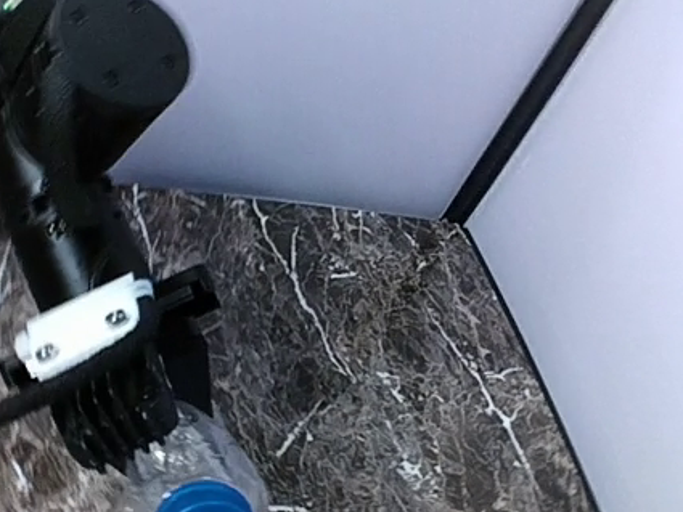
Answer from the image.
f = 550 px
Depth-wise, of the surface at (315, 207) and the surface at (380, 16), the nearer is the surface at (380, 16).
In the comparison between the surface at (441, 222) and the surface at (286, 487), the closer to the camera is the surface at (286, 487).
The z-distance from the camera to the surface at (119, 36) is 6.9 inches.
